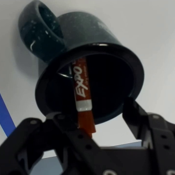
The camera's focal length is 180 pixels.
(1) I'd like the distance from the camera to the reddish-orange marker at (x=81, y=82). In cm, please.
Solution: 18.3
(2) Tell me the distance between the reddish-orange marker at (x=81, y=82) and the surface at (x=37, y=71). In cm, please.
Solution: 9.7
(3) camera distance: the surface at (x=124, y=8) less than the surface at (x=91, y=42)? Answer yes or no.
Solution: No.
(4) Is the surface at (x=146, y=158) less than 17 cm out from the lens? Answer yes or no.
Solution: Yes.
(5) Give me the range from the camera to the surface at (x=152, y=30). In cm, please.
Solution: 25.1
(6) i need the depth for the surface at (x=141, y=78)
In cm, please.
Solution: 17.6
